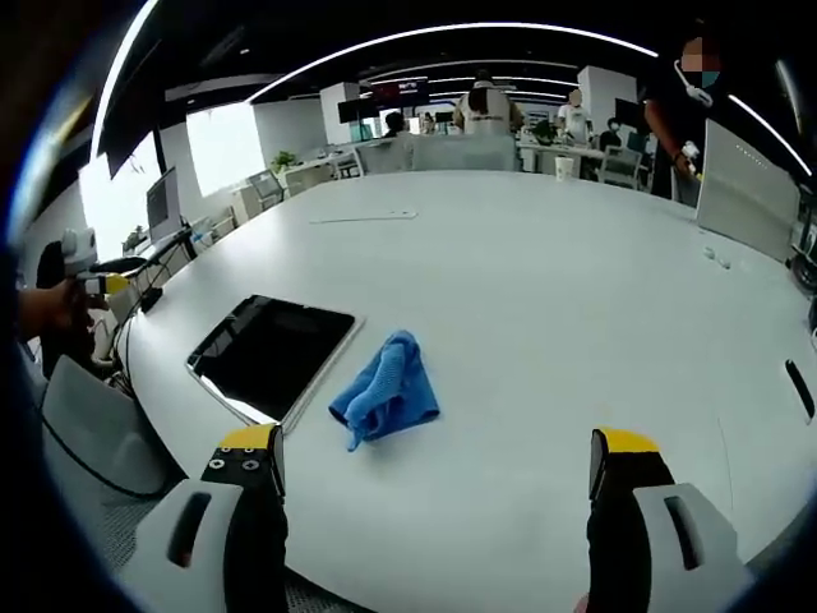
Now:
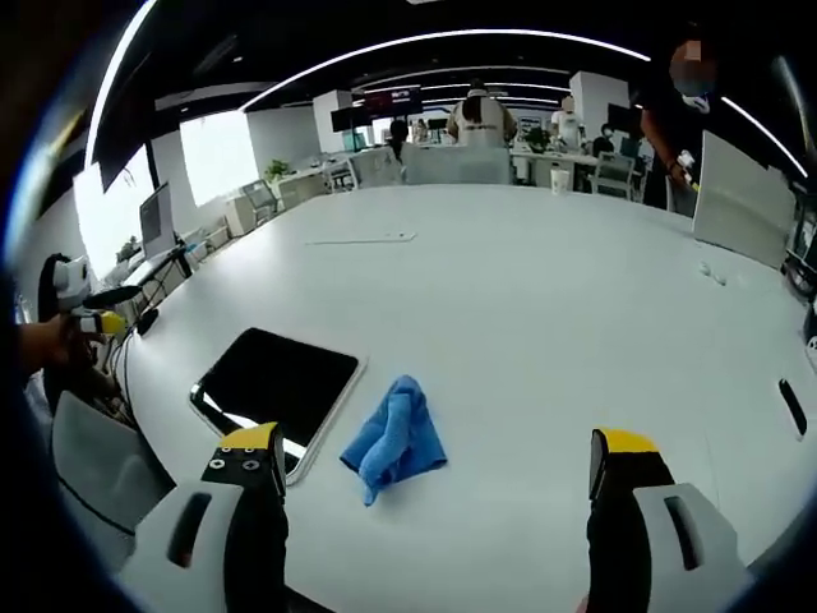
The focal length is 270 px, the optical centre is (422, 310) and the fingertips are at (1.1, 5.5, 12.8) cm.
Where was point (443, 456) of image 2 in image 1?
[436, 407]
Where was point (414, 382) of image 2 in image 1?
[410, 335]
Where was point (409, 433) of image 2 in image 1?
[401, 383]
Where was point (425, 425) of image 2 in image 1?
[419, 377]
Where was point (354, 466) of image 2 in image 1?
[342, 416]
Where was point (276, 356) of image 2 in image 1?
[275, 319]
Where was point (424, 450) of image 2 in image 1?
[416, 401]
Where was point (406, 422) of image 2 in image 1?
[398, 371]
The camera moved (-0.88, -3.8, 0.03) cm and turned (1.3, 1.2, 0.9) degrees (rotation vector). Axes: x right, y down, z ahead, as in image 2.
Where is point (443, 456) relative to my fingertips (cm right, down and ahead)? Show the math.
Same point in image 1: (436, 407)
Lens distortion: too large to triangulate
Depth ~ 19.0 cm
Right of the camera ~ 1.7 cm
Down from the camera ~ 11.5 cm
From the fingertips = (right, down, depth) - fingertips = (1.7, 11.5, 19.0) - (1.1, 5.5, 12.8) = (0.6, 6.0, 6.2) cm
Between the fingers? no
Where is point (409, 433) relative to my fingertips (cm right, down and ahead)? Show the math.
Same point in image 1: (401, 383)
Lens distortion: too large to triangulate
Depth ~ 19.8 cm
Right of the camera ~ -1.1 cm
Down from the camera ~ 9.7 cm
From the fingertips = (right, down, depth) - fingertips = (-1.1, 9.7, 19.8) - (1.1, 5.5, 12.8) = (-2.2, 4.2, 7.0) cm
Between the fingers? no
